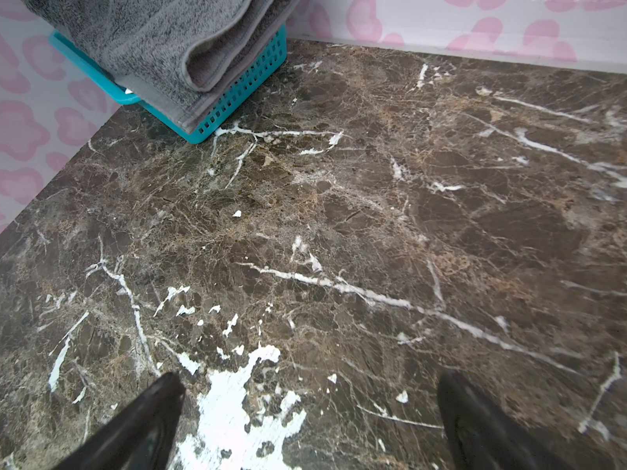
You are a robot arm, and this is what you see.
Q: camera to point column 49, row 313 distance pls
A rough figure will do.
A: Estimated at 12 inches.
Q: camera to point column 229, row 212 distance pls
A rough figure will do.
A: Estimated at 12 inches.
Q: camera to point column 37, row 373 distance pls
A rough figure will do.
A: Estimated at 11 inches.
